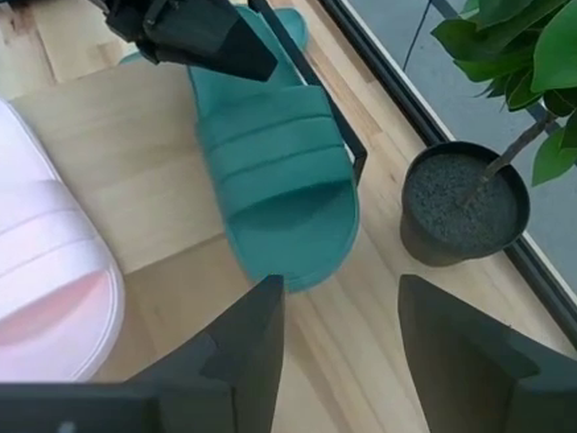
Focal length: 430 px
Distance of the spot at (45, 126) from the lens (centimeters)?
37 cm

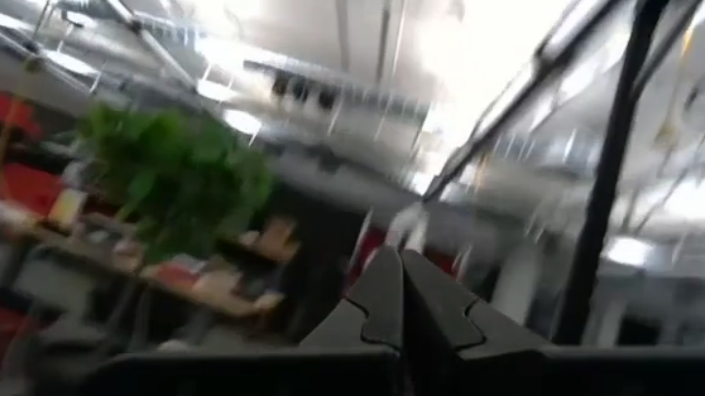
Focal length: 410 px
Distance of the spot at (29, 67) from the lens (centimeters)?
486 cm

